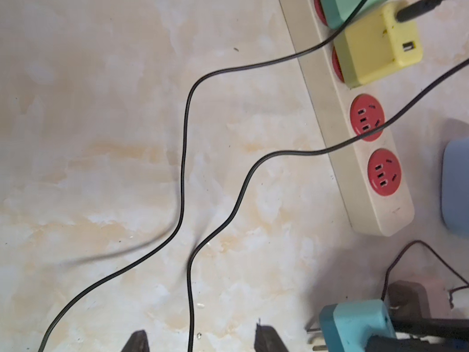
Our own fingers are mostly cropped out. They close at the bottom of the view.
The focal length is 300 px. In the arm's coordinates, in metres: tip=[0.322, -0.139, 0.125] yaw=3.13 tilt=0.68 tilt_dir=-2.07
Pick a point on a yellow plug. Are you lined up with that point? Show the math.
Yellow plug: pixel (378, 47)
Where the gripper would land if it went straight down: (138, 283)
Offset right in the picture ≈ 0.145 m
Offset up in the picture ≈ 0.147 m
Picture right, in the arm's axes = (cos(yaw), sin(yaw)) = (cos(3.13), sin(3.13)) = (-1.000, 0.012)
Picture up, in the arm's axes = (-sin(yaw), cos(yaw)) = (-0.012, -1.000)
Move = offset right × picture right + offset up × picture up = 0.145 × (-1.000, 0.012) + 0.147 × (-0.012, -1.000) = (-0.147, -0.145) m
New position = tip + move = (0.322, -0.139) + (-0.147, -0.145) = (0.175, -0.284) m
Distance to move = √((-0.147)² + (-0.145)²) = 0.206 m
Lined up (within 0.02 m)? 0.206 ≥ 0.02, so no
